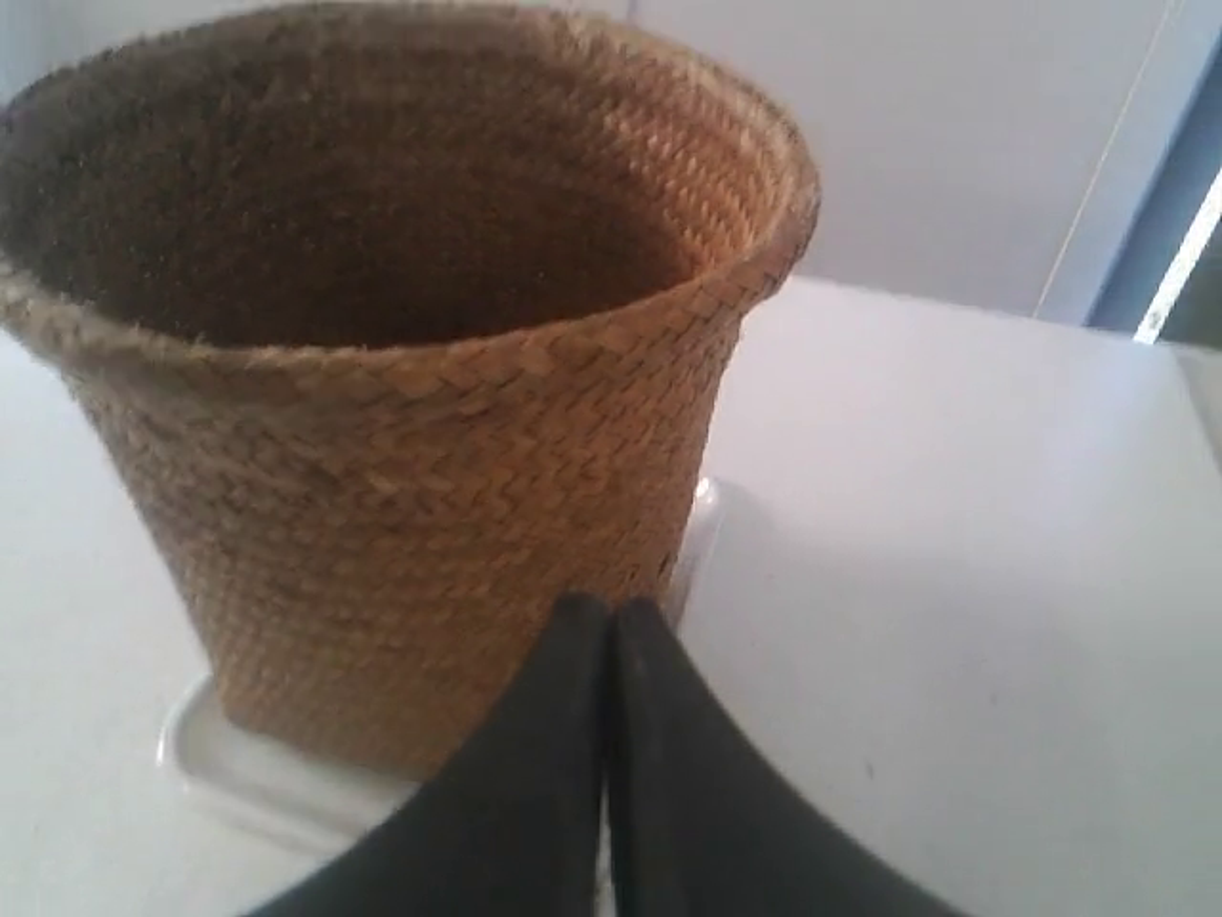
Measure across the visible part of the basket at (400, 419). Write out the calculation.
Real span ~ 25.2 cm
Edge pixels: (129, 488), (783, 109)
Span in the image = sqrt((783 - 129)**2 + (488 - 109)**2) = 756 px
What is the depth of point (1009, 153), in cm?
91.4
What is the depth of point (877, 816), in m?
0.387
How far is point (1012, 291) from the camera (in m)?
0.987
